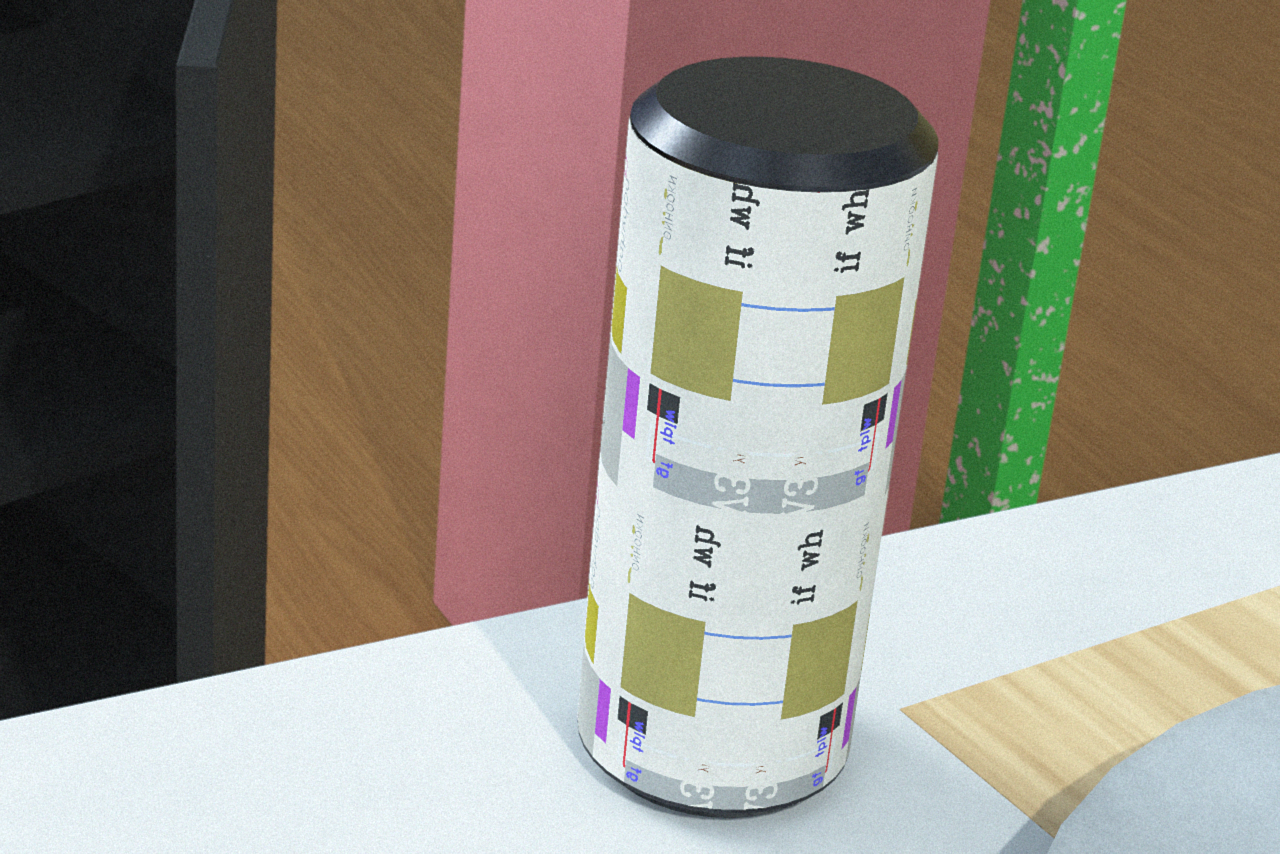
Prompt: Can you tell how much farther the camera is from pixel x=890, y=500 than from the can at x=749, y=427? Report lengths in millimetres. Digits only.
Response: 1426

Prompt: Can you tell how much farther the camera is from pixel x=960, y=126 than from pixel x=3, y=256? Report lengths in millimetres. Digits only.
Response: 310

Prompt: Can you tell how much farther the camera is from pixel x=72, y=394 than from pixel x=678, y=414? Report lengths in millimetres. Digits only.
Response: 850

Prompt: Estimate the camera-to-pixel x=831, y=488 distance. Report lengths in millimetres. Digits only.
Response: 453

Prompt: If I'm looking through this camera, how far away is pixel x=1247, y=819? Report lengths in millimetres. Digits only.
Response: 477

